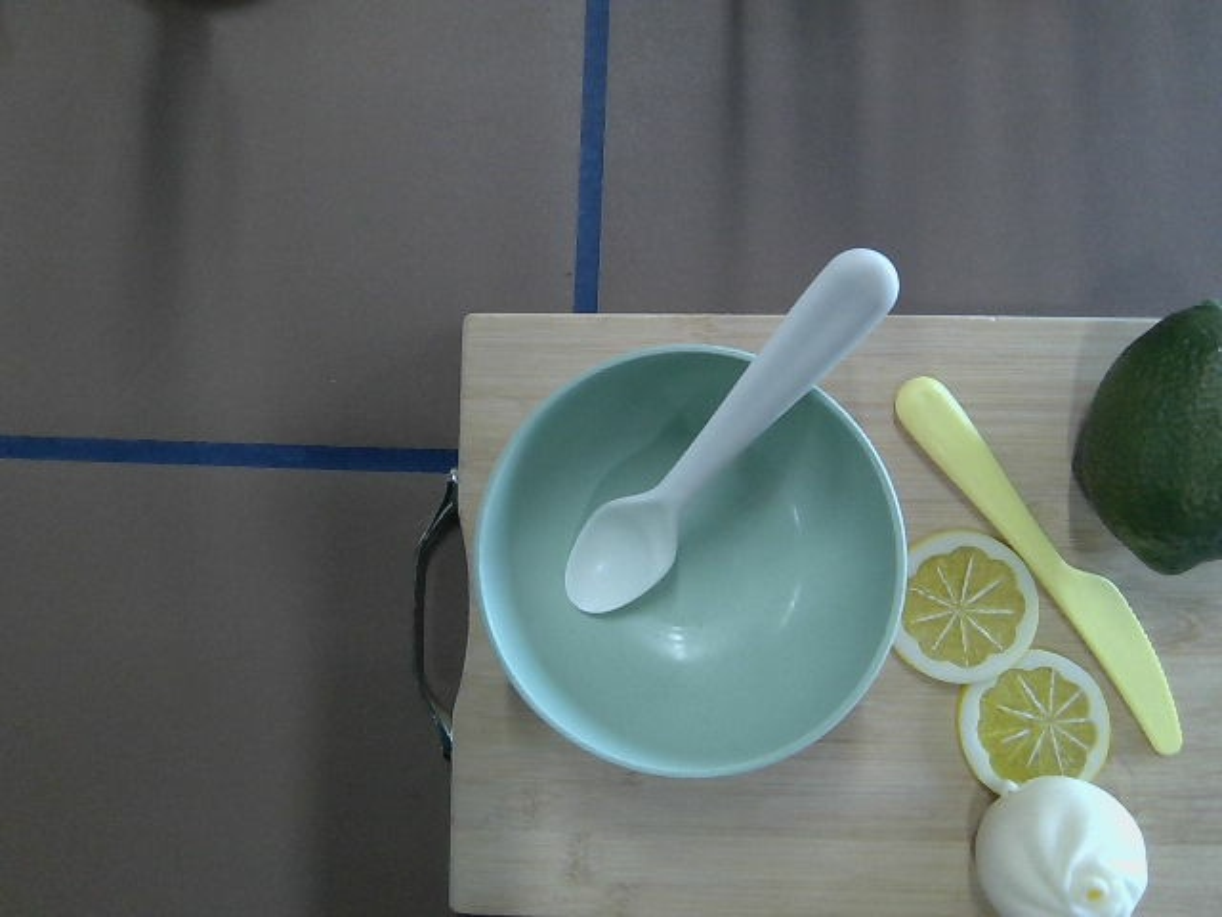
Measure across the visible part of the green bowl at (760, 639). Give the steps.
Real span ≈ 13.6 cm
Opposite edges: (690, 346), (690, 776)
Span in the image = 776 − 346 = 430 px
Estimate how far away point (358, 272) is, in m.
0.37
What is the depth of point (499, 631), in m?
0.29
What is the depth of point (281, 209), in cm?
37.6
